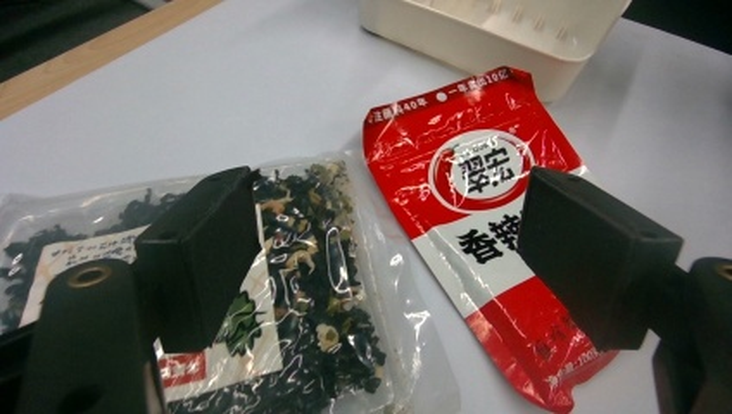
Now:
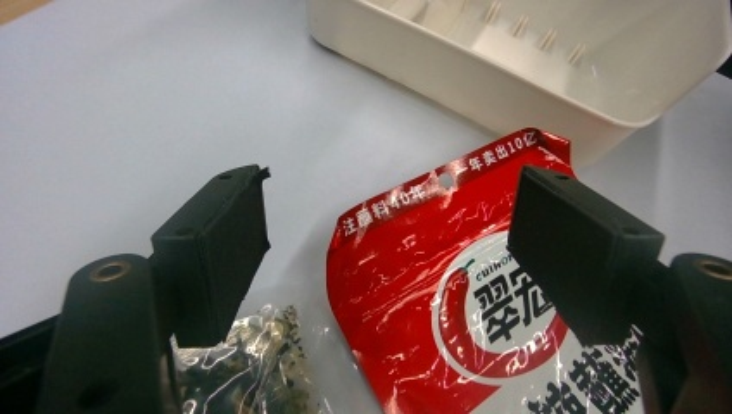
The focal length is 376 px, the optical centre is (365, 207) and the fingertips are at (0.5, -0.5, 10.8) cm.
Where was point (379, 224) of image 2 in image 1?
[396, 119]
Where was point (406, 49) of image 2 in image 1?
[422, 24]
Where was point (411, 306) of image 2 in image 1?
[416, 167]
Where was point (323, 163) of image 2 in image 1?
[366, 97]
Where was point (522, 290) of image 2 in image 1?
[493, 166]
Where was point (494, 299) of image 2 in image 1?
[472, 168]
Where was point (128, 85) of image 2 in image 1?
[246, 55]
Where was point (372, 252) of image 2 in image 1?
[391, 134]
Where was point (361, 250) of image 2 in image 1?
[385, 132]
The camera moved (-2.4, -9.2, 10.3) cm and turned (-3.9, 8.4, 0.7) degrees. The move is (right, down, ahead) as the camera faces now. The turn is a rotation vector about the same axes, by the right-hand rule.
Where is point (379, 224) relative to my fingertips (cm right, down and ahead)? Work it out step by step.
In image 1: (396, 119)
Lens distortion: small
Without the rotation = (396, 119) rotated by (3.9, -8.4, -0.7) degrees = (340, 92)
Parallax in y = 92 - 224 = -132 px
Pixels from centre = 92 - 207 = -115 px
Depth = (focal length · move down - pixels from centre · move ahead) / parallax = (376 · (-9.2) - (-115) · 10.3) / (-132) = (-3459.2 - (-1184.5)) / (-132) = -2274.7 / (-132) = 17.2 cm
Right of the camera = (x - centre x) · depth / focal length = (379 - 365) · 17.2 / 376 = 0.6 cm
Down from the camera = (y - centre y) · depth / focal length = (224 - 207) · 17.2 / 376 = 0.8 cm
From the fingertips = (right, down, depth) - fingertips = (0.6, 0.8, 17.2) - (0.5, -0.5, 10.8) = (0.1, 1.3, 6.4) cm
Is that point where the fingertips would close? no
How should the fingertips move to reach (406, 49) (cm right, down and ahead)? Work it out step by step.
In image 1: (422, 24)
Lens distortion: small
Without the rotation = (422, 24) rotated by (3.9, -8.4, -0.7) degrees = (365, -7)
Parallax in y = -7 - 49 = -56 px
Pixels from centre = -7 - 207 = -214 px
Depth = (focal length · move down - pixels from centre · move ahead) / parallax = (376 · (-9.2) - (-214) · 10.3) / (-56) = (-3459.2 - (-2204.2)) / (-56) = -1255 / (-56) = 22.4 cm
Right of the camera = (x - centre x) · depth / focal length = (406 - 365) · 22.4 / 376 = 2.4 cm
Down from the camera = (y - centre y) · depth / focal length = (49 - 207) · 22.4 / 376 = -9.4 cm
From the fingertips = (right, down, depth) - fingertips = (2.4, -9.4, 22.4) - (0.5, -0.5, 10.8) = (1.9, -8.9, 11.6) cm
Is that point where the fingertips would close? no
